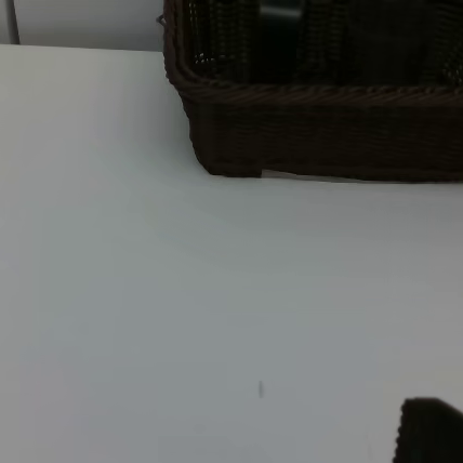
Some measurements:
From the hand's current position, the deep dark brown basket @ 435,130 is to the right.
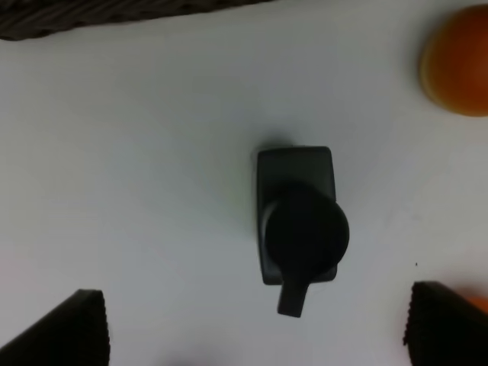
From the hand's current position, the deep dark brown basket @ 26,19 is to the left.
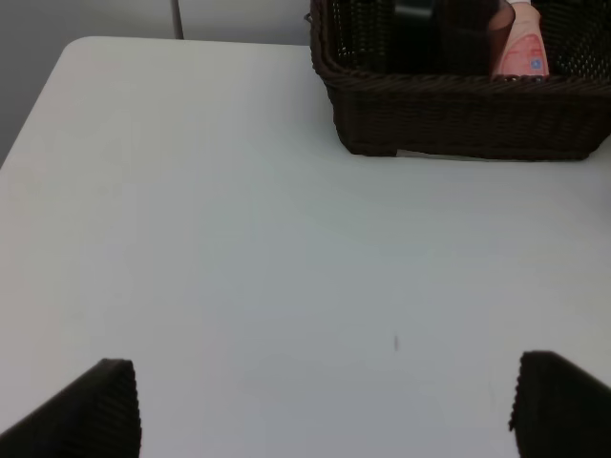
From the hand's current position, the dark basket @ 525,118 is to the right.
